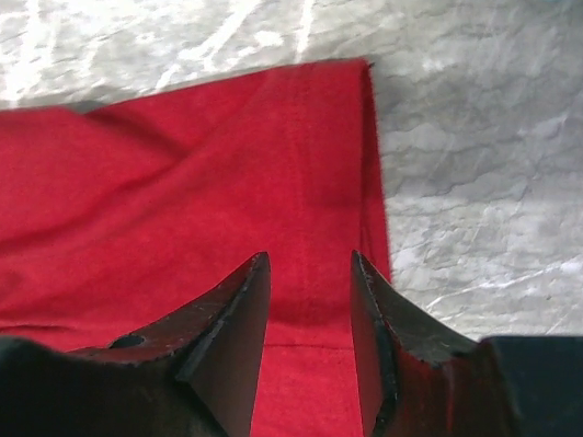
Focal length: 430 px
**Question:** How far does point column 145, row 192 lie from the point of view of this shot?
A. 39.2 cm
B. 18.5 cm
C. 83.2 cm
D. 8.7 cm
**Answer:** B

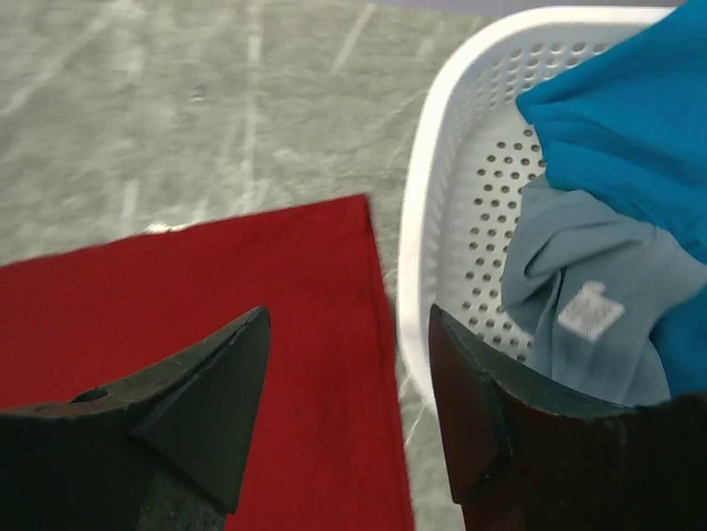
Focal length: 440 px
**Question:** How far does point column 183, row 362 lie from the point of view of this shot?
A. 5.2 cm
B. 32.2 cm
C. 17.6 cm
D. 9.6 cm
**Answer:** D

